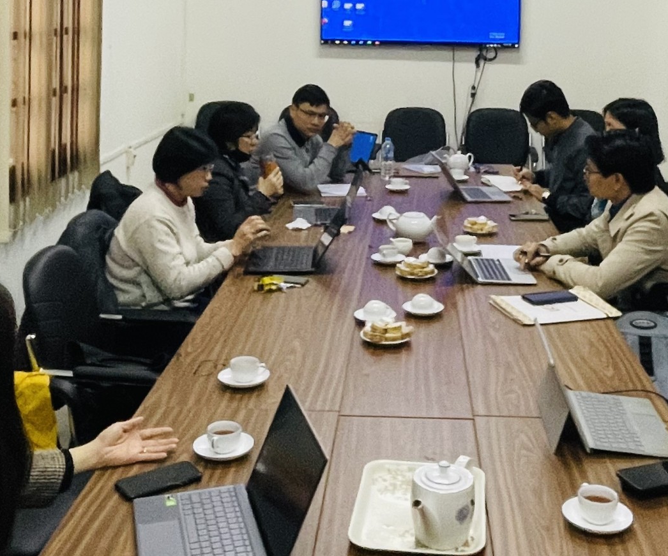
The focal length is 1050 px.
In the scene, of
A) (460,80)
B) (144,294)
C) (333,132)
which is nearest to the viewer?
(144,294)

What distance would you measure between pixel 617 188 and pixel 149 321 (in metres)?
1.62

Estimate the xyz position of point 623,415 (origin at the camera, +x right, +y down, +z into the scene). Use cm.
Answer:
(62, 30, 225)

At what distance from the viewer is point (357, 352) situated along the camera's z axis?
9.03 ft

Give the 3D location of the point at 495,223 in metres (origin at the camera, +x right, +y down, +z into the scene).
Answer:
(0.69, -0.23, 4.47)

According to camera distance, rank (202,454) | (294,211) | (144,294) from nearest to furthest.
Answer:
(202,454), (144,294), (294,211)

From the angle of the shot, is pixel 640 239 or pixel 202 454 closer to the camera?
pixel 202 454

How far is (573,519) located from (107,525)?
79 centimetres

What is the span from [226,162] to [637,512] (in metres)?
2.95

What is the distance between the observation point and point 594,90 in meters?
7.34

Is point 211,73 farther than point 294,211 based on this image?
Yes

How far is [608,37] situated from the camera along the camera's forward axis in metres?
7.29

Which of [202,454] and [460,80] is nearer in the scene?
[202,454]

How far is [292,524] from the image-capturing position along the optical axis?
5.49ft

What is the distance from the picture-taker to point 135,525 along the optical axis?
5.96 ft

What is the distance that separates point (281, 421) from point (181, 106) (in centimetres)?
593

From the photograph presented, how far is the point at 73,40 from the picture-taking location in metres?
4.90

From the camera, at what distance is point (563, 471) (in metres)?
2.03

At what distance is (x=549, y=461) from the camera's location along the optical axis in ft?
6.79

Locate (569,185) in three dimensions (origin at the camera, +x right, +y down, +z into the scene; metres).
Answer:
(1.15, -0.45, 5.09)

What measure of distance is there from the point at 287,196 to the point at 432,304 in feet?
7.07

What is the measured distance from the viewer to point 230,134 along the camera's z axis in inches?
182

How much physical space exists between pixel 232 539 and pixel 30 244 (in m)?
3.06
